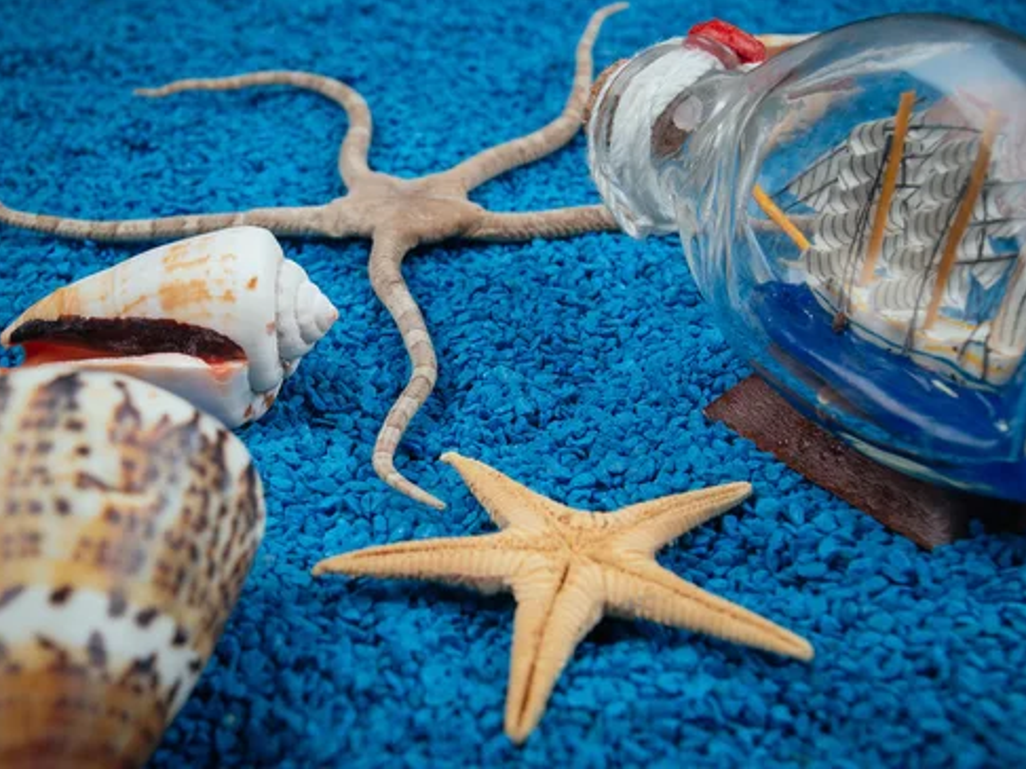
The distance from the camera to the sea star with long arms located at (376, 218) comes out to 0.292 m.
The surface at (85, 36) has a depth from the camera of 0.377 m.
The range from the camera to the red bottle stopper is 0.257 m.
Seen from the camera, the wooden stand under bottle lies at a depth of 0.238 m.
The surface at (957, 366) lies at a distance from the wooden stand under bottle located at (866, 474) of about 0.030 m.
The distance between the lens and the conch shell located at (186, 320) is 0.238 m.
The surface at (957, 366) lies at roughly 0.215 m from the camera.
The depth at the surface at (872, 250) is 0.226 m.
